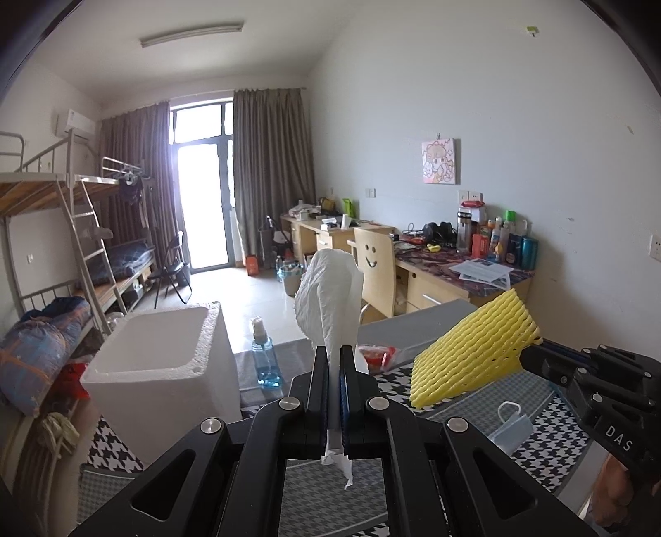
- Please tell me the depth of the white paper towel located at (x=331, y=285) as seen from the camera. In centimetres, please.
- ~14.1 centimetres.
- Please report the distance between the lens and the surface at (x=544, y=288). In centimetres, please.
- ~89.4 centimetres.
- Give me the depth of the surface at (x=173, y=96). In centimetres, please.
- ~230.4 centimetres.
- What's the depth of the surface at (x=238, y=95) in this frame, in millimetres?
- ~2704 millimetres.
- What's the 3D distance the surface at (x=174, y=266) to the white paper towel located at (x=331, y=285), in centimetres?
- ~305.0 centimetres.
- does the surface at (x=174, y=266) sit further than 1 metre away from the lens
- Yes.
